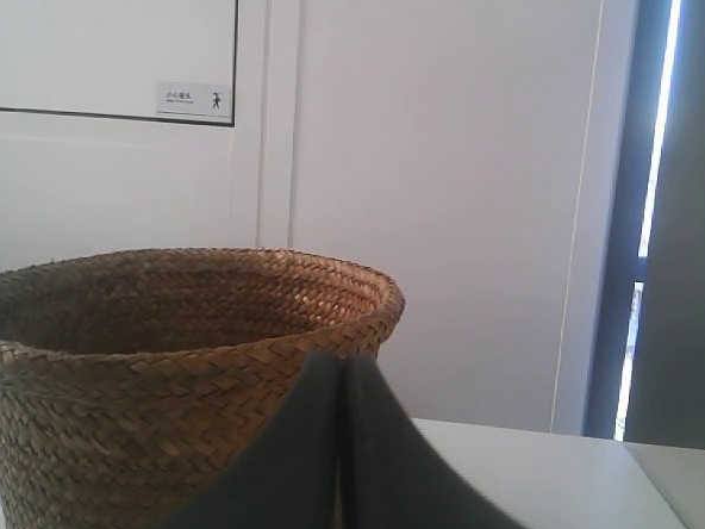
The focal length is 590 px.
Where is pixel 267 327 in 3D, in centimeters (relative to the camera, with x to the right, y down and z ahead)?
(-6.6, 4.8, 45.7)

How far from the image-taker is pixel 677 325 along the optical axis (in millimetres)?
860

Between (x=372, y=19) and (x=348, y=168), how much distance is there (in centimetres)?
22.7

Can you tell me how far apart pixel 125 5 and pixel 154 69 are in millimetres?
107

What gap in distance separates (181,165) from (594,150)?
0.653m

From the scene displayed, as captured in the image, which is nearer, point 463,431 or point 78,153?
point 463,431

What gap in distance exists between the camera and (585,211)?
35.63 inches

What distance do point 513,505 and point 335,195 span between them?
542 mm

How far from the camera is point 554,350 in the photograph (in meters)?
0.960

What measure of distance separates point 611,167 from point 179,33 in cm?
69.9

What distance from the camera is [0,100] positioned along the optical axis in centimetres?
97.8

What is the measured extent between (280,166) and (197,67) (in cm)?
20.5

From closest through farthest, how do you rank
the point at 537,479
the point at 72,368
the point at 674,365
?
the point at 72,368 < the point at 537,479 < the point at 674,365

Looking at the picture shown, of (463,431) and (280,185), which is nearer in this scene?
(463,431)

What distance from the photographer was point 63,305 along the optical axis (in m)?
0.393

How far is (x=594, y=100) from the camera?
0.869m

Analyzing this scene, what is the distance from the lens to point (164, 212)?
996 mm

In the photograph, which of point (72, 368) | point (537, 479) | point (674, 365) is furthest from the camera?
point (674, 365)

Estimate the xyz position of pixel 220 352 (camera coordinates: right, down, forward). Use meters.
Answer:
(-0.054, 0.036, 0.243)

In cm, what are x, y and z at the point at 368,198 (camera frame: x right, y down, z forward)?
(2.6, -10.7, 94.3)

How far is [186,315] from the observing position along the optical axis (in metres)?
0.454

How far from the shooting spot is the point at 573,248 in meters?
0.920

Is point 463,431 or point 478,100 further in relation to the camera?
point 478,100
